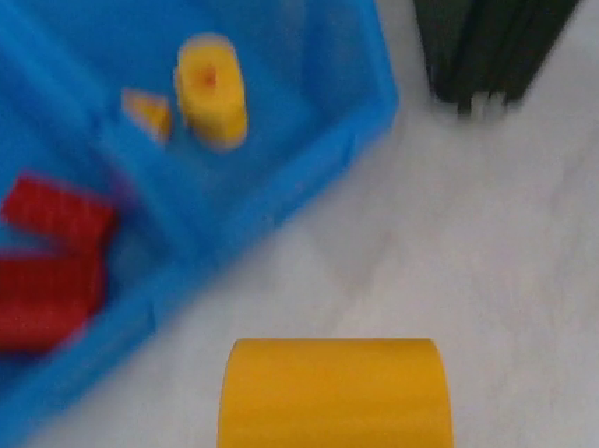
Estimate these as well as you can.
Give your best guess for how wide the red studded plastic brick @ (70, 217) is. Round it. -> ~3 centimeters
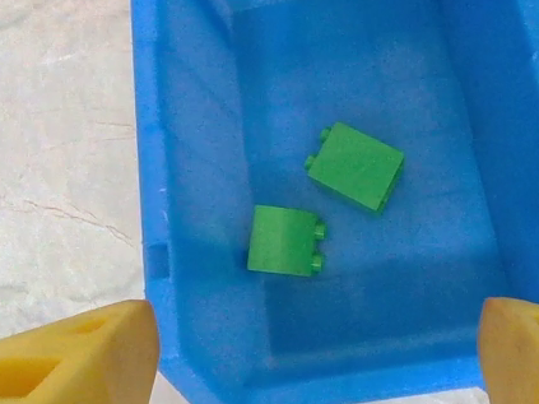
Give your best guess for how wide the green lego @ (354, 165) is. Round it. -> ~4 centimeters
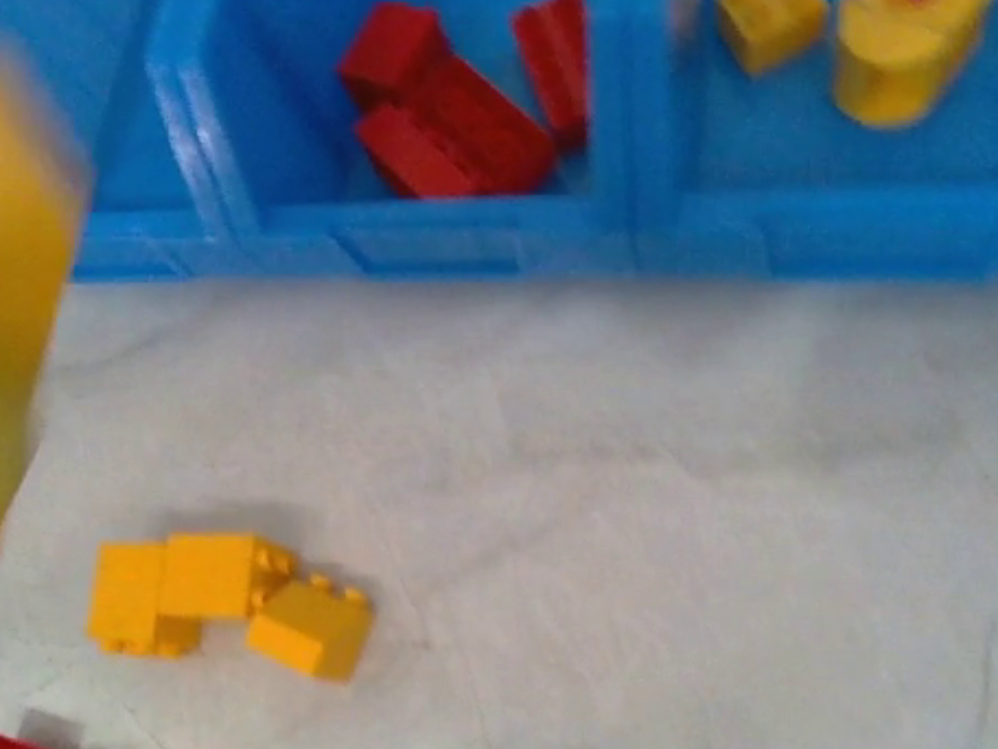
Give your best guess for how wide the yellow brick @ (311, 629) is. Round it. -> ~4 centimeters
